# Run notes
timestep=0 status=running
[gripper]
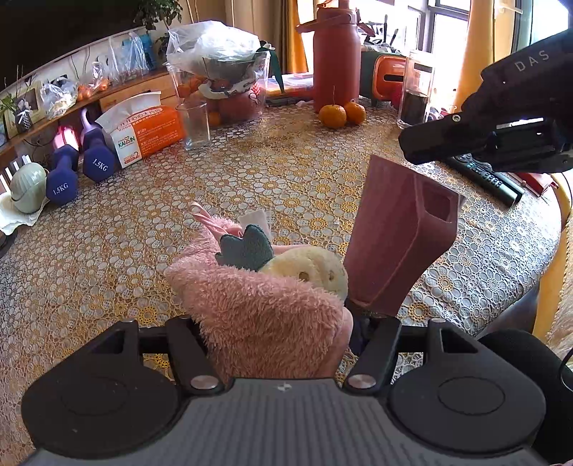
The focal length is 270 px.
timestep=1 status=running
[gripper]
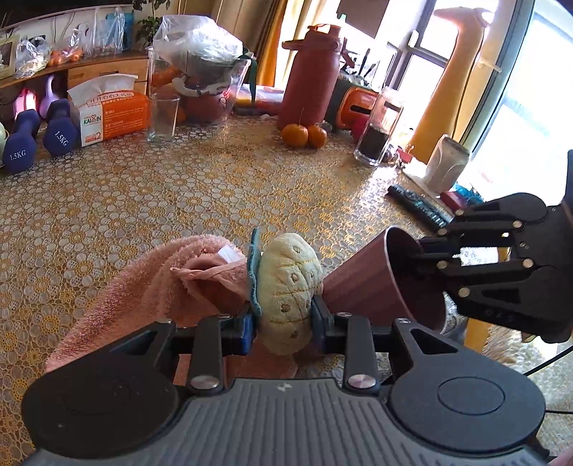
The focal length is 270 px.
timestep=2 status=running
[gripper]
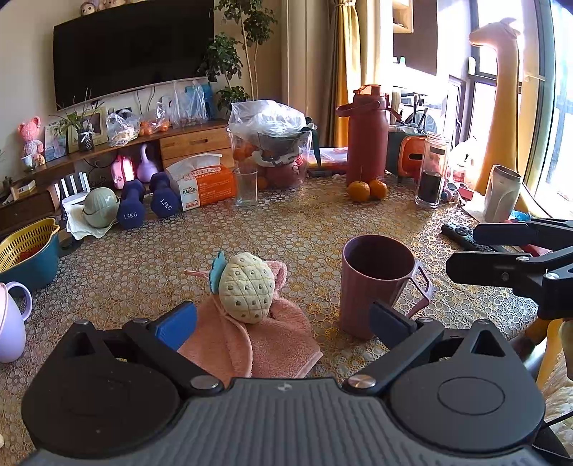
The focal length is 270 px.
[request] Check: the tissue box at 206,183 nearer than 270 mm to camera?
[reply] No
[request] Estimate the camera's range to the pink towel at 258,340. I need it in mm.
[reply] 267
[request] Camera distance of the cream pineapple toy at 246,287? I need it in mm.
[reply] 271
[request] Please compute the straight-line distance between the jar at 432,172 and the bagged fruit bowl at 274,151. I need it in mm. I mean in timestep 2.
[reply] 380
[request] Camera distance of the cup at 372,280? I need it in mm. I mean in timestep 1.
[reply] 141
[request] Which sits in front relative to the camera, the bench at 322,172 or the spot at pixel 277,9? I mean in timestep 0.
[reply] bench at 322,172
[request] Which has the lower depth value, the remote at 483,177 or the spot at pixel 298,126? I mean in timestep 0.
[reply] remote at 483,177
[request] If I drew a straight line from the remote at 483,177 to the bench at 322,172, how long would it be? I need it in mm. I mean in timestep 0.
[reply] 273
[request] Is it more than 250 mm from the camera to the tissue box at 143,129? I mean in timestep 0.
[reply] Yes
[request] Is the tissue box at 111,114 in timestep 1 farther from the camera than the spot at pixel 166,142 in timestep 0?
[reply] No
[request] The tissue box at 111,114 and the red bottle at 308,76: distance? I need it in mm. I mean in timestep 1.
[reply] 381
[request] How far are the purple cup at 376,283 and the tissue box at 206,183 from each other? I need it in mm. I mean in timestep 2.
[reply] 445
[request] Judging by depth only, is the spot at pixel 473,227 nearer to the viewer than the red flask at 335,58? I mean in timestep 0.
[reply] Yes
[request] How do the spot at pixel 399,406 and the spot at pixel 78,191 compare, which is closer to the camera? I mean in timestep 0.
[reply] spot at pixel 399,406
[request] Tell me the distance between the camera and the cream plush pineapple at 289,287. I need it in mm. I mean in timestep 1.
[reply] 130
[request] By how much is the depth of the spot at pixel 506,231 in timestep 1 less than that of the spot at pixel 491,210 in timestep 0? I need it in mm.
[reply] 164
